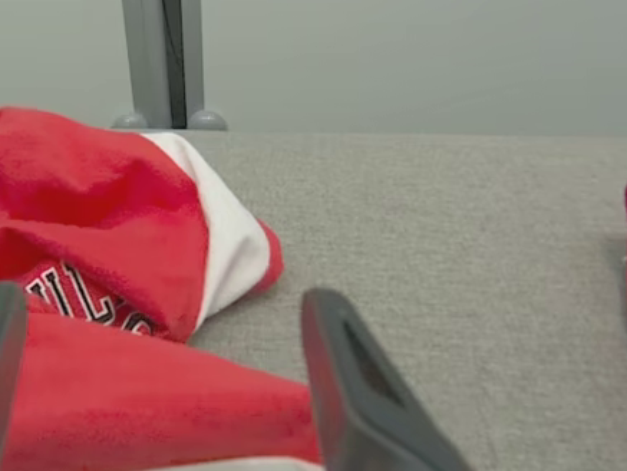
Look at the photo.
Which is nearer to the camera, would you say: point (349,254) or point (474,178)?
point (349,254)
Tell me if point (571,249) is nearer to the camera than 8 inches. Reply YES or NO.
NO
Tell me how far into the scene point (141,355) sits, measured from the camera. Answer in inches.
5.9
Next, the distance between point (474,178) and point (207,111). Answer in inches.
15.6
